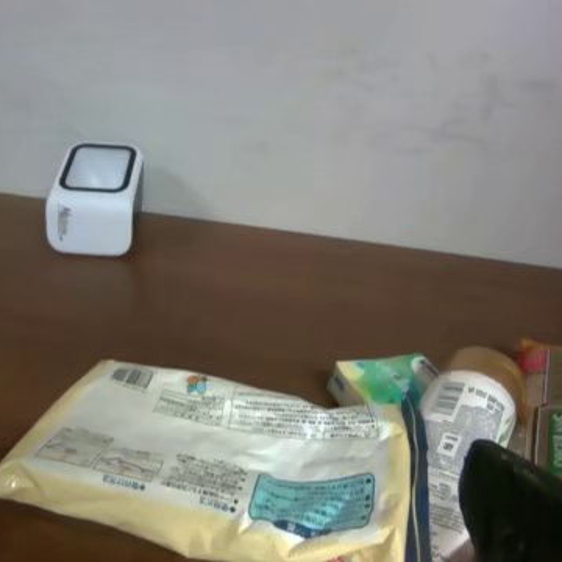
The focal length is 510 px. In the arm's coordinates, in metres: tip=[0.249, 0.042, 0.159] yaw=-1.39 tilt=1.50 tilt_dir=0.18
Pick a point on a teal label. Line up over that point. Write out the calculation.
Teal label: pixel (327, 506)
Going straight down, the gripper lands: below the image
Gap right in the image ≈ 0.060 m
Gap up in the image ≈ 0.090 m
Image right, in the arm's axes = (cos(yaw), sin(yaw)) = (cos(-1.39), sin(-1.39)) = (0.180, -0.984)
Image up, in the arm's axes = (-sin(yaw), cos(yaw)) = (0.984, 0.180)
Move = gap right × image right + gap up × image up = 0.060 × (0.180, -0.984) + 0.090 × (0.984, 0.180) = (0.099, -0.043) m
Goal = tip + move = (0.249, 0.042) + (0.099, -0.043) = (0.348, -0.001) m
Distance to move = √(0.099² + (-0.043)²) = 0.108 m
Already lined up (within 0.02 m)? 0.108 ≥ 0.02, so no
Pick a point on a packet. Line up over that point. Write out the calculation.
Packet: pixel (236, 473)
Going straight down, the gripper lands: below the image
Gap right in the image ≈ 0.019 m
Gap up in the image ≈ 0.113 m
Image right, in the arm's axes = (cos(yaw), sin(yaw)) = (cos(-1.39), sin(-1.39)) = (0.180, -0.984)
Image up, in the arm's axes = (-sin(yaw), cos(yaw)) = (0.984, 0.180)
Move = gap right × image right + gap up × image up = 0.019 × (0.180, -0.984) + 0.113 × (0.984, 0.180) = (0.115, 0.002) m
Goal = tip + move = (0.249, 0.042) + (0.115, 0.002) = (0.364, 0.044) m
Distance to move = √(0.115² + 0.002²) = 0.115 m
Already lined up (within 0.02 m)? 0.115 ≥ 0.02, so no
